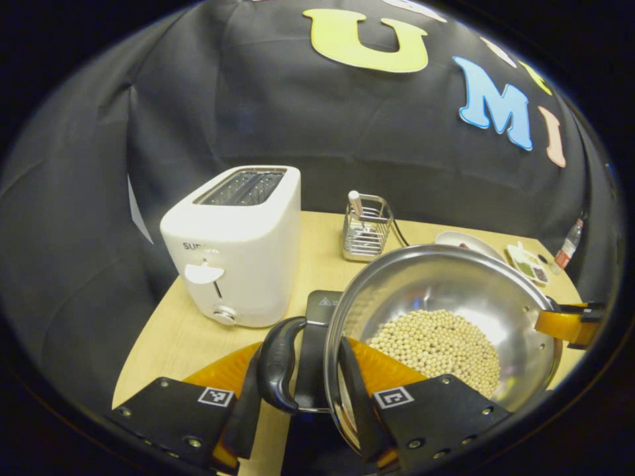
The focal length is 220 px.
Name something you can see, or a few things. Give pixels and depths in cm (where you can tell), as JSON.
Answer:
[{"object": "bottle", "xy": [568, 241]}, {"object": "black induction cooktop", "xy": [320, 305], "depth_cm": 24.1}, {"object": "shiny steel pot", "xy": [465, 291], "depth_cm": 23.3}]

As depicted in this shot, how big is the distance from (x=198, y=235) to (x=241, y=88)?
0.47m

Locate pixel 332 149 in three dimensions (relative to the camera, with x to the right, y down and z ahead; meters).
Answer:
(0.039, -0.245, 0.477)

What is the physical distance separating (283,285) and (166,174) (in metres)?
0.53

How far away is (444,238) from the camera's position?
0.46 metres

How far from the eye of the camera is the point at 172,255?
16.7cm

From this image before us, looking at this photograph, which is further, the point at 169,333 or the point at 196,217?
the point at 169,333

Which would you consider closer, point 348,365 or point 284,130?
point 348,365

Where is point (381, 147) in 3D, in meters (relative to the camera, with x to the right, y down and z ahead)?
(0.162, -0.257, 0.472)

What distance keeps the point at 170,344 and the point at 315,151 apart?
527mm

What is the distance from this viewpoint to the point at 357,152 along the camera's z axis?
482mm

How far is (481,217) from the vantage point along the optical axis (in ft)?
1.93

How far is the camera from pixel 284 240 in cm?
22.2

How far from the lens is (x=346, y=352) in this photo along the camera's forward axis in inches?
4.49

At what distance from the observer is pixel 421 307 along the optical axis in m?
0.24

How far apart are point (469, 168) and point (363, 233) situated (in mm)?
443

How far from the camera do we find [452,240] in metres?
0.47

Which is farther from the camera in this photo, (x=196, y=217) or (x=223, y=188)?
(x=223, y=188)
